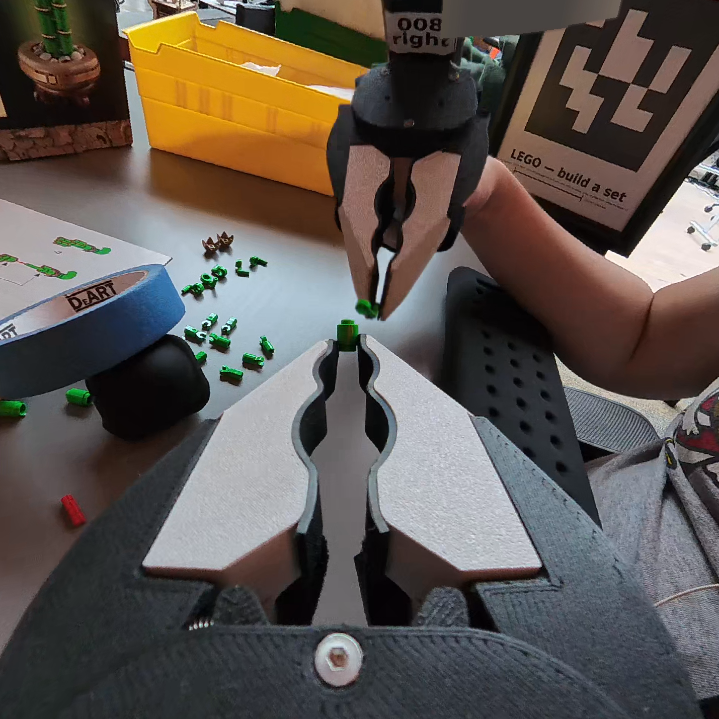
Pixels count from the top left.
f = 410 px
What's the distance to point (135, 577) from the camera position?
A: 6.1 centimetres B: 9.5 centimetres C: 14.7 centimetres D: 22.9 centimetres
A

What's the distance to point (628, 455) from the camera position?
A: 15.1 centimetres B: 32.6 centimetres C: 3.3 centimetres D: 7.0 centimetres
B

What's the distance to point (692, 130) from the camera position?
A: 114.9 centimetres B: 46.3 centimetres C: 72.9 centimetres
B

What's the distance to point (297, 570) from the camera position?
A: 14.2 centimetres B: 28.0 centimetres C: 7.2 centimetres D: 55.0 centimetres
C

